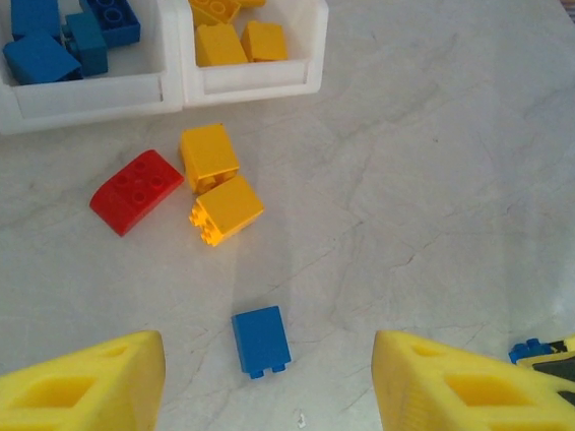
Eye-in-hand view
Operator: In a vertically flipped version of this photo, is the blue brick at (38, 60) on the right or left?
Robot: Left.
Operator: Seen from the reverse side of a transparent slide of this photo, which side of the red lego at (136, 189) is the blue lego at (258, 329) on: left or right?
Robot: Left.
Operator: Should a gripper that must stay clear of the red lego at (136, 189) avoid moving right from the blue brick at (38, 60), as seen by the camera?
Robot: Yes.
